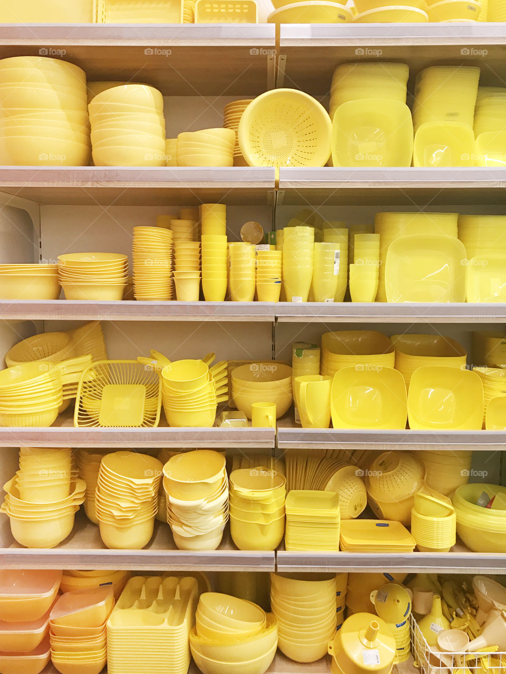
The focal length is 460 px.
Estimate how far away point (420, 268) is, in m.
1.85
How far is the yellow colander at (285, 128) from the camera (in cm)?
175.9
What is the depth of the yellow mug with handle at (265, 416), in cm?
177.2
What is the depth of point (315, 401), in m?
1.75
